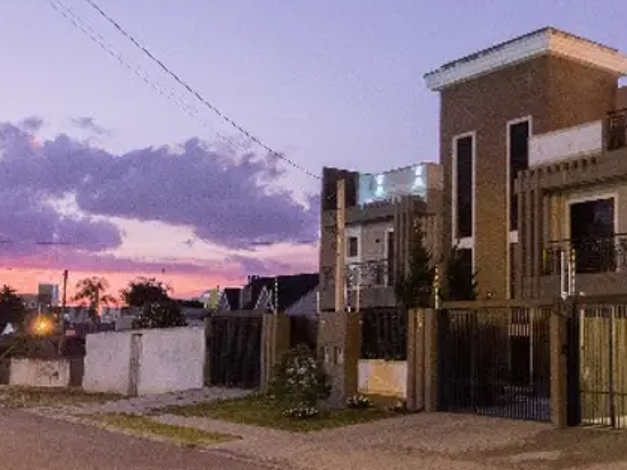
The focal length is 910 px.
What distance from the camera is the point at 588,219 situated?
977 inches

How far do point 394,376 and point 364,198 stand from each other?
45.4ft

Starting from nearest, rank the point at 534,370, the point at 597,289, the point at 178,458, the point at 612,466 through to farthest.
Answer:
the point at 612,466 → the point at 178,458 → the point at 534,370 → the point at 597,289

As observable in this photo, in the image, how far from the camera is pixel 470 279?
27.3 metres

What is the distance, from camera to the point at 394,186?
32.1 metres

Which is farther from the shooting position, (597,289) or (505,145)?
(505,145)

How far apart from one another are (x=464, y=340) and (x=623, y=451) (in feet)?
21.1

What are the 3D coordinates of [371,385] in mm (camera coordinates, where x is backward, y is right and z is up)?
(-21215, 1387, -3514)

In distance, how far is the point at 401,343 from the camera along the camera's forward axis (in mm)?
21101

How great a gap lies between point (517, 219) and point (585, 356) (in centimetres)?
1147

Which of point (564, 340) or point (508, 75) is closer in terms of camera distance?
point (564, 340)

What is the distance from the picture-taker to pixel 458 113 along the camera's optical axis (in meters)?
29.7

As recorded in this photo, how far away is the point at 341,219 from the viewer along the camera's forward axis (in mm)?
23400

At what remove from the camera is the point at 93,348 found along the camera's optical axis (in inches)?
1471

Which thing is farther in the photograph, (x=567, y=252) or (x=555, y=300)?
(x=567, y=252)

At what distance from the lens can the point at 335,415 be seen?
2015cm

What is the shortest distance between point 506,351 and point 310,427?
4305 millimetres

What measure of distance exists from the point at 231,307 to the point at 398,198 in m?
31.3

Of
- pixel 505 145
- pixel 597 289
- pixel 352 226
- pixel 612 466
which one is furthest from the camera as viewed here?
pixel 352 226

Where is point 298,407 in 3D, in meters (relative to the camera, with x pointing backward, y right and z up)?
(-20.41, -0.29, -3.84)

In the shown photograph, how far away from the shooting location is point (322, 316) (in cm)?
2301

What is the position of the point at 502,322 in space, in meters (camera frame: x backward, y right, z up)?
(-18.64, 3.95, -1.84)

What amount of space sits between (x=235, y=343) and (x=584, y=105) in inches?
513
